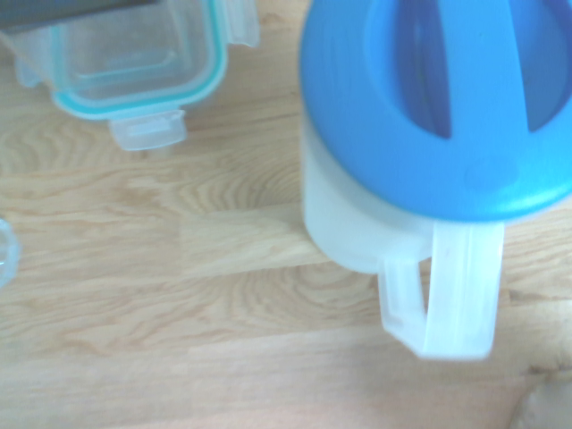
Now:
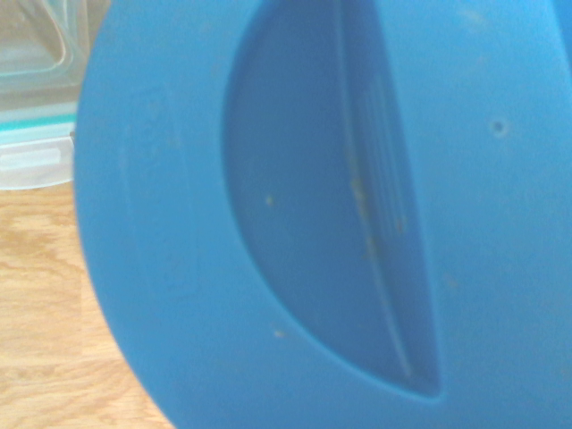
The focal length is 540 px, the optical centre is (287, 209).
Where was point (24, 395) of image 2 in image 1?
[142, 305]
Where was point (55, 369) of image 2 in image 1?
[164, 286]
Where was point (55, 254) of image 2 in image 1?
[160, 203]
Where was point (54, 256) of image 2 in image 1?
[158, 204]
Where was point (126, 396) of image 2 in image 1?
[217, 303]
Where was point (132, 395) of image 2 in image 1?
[221, 302]
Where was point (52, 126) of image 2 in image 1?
[166, 102]
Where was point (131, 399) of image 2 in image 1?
[221, 305]
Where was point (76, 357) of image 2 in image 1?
[179, 277]
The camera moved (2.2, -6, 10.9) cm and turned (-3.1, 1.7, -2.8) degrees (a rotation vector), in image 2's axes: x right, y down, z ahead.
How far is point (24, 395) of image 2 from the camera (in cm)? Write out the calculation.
In image 1: (142, 305)
Lens distortion: small
Without the rotation = (142, 305) rotated by (3.1, -1.7, 2.8) degrees = (122, 268)
Disparity in y = 268 − 395 = -127 px
Pixels from centre = 268 − 209 = 59 px
Depth = (focal length × move down − pixels from centre × move ahead) / disparity = (540 × (-6) − 59 × 10.9) / (-127) = (-3240 − 643.1) / (-127) = -3883.1 / (-127) = 30.6 cm
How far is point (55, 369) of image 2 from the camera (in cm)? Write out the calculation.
In image 1: (164, 286)
Lens distortion: small
Without the rotation = (164, 286) rotated by (3.1, -1.7, 2.8) degrees = (145, 250)
Disparity in y = 250 − 369 = -119 px
Pixels from centre = 250 − 209 = 41 px
Depth = (focal length × move down − pixels from centre × move ahead) / disparity = (540 × (-6) − 41 × 10.9) / (-119) = (-3240 − 446.9) / (-119) = -3686.9 / (-119) = 31.0 cm
